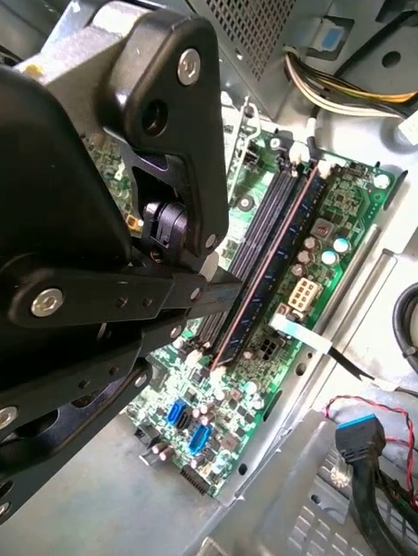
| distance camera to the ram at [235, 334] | 22 cm |
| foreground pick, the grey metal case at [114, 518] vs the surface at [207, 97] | the surface at [207, 97] |
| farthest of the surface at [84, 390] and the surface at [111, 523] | the surface at [111, 523] |
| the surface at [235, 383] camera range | 25 cm |
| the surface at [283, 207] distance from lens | 23 cm |
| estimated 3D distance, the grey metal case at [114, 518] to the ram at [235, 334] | 13 cm |
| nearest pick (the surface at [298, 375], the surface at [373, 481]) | the surface at [373, 481] |
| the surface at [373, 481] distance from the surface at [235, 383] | 11 cm |
